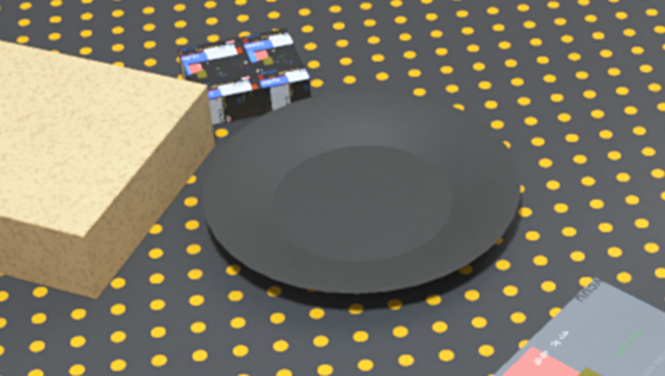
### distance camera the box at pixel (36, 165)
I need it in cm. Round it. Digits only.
107

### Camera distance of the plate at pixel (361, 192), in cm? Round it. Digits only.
111

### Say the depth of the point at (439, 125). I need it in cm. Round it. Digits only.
115

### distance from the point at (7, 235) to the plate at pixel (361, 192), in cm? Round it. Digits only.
25

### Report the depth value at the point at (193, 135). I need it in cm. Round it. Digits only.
113

